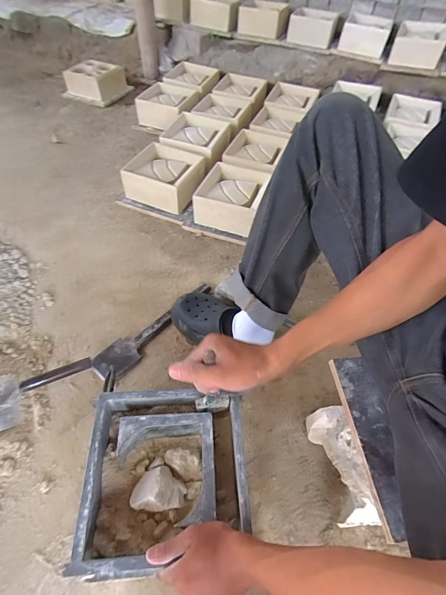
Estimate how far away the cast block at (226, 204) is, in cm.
99.3
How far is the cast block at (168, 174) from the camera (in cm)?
103.3
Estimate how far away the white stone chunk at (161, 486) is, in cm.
46.3
